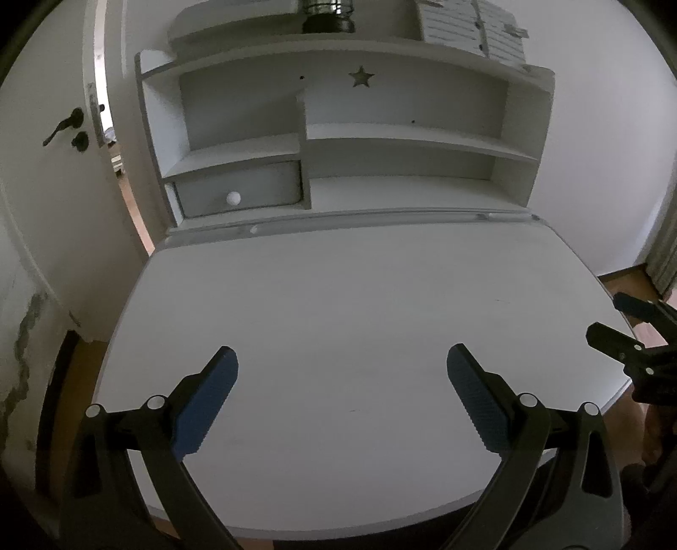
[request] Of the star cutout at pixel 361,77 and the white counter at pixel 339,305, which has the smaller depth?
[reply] the white counter
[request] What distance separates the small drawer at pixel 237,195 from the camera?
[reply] ~405 mm
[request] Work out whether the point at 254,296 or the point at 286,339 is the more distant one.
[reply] the point at 254,296
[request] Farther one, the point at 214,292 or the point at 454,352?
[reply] the point at 214,292
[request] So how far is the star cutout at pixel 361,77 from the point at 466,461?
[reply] ~600 mm
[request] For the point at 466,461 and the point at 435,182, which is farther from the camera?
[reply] the point at 435,182
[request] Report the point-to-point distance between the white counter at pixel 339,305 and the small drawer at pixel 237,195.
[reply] ~271 mm
